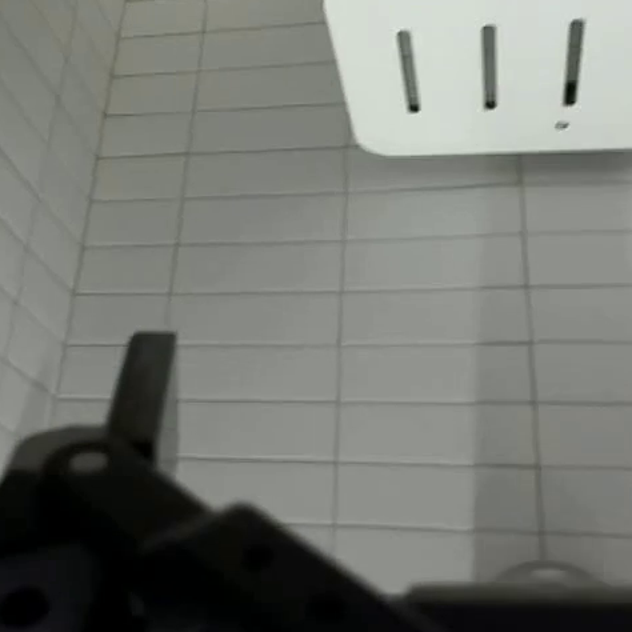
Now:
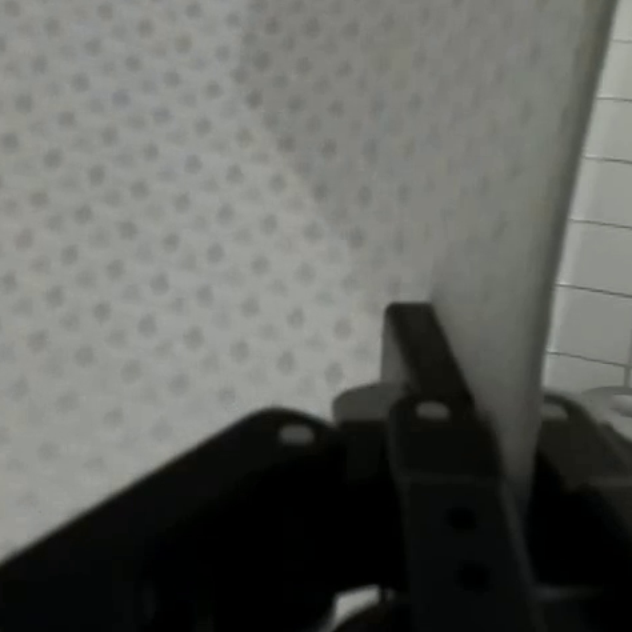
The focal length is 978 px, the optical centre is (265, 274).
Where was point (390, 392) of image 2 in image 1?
on the gripper
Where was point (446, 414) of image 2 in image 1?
on the gripper
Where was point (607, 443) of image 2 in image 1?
on the gripper
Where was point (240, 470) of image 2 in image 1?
on the gripper
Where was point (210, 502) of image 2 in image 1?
on the gripper
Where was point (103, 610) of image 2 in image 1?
on the gripper
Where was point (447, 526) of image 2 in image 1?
on the gripper
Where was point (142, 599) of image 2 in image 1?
on the gripper
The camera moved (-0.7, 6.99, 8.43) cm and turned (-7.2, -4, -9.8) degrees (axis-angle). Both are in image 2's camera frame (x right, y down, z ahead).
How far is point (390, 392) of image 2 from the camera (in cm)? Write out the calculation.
Match in image 1: it moves with the camera, so can't triangulate
Depth by eye ≈ 14.6 cm
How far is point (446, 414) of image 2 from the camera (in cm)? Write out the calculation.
Match in image 1: it moves with the camera, so can't triangulate
Depth by eye ≈ 12.7 cm
